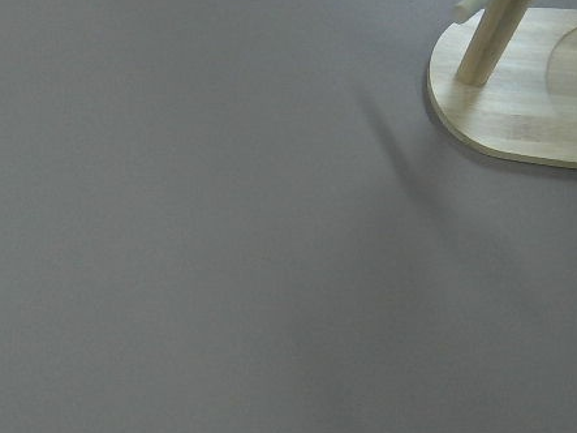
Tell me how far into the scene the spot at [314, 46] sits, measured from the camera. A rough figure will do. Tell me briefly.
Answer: From where the picture was taken, the spot at [314, 46] is about 48 cm away.
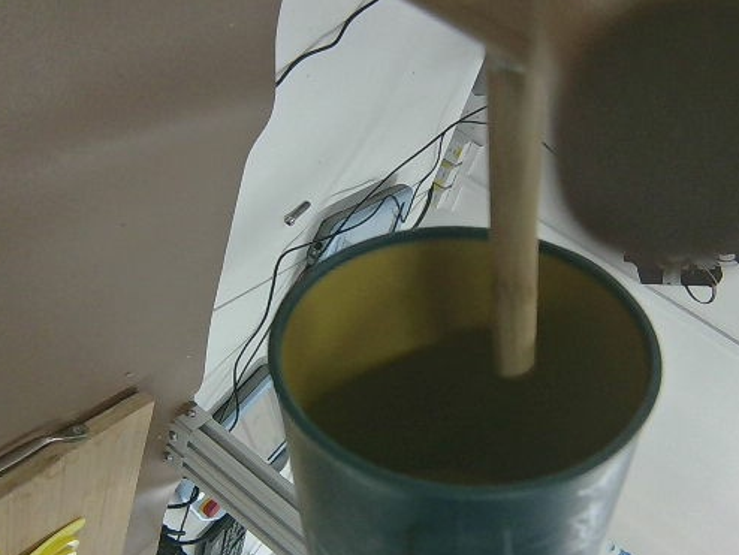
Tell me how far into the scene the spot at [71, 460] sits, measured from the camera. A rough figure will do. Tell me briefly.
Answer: From where the picture was taken, the spot at [71, 460] is about 52 cm away.
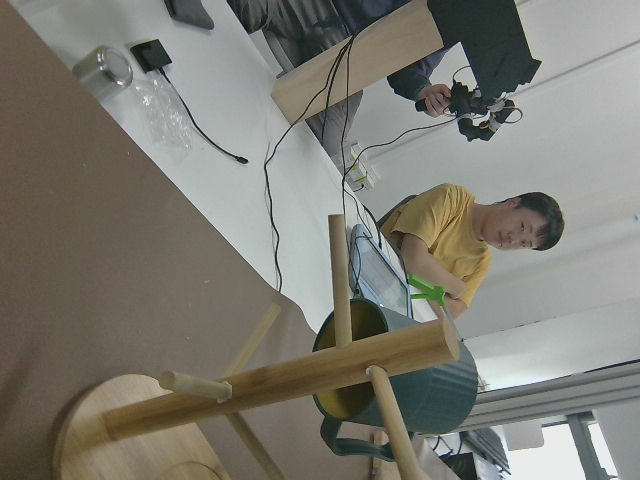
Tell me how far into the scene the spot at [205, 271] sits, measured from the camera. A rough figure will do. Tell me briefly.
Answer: From where the picture was taken, the spot at [205, 271] is about 54 cm away.
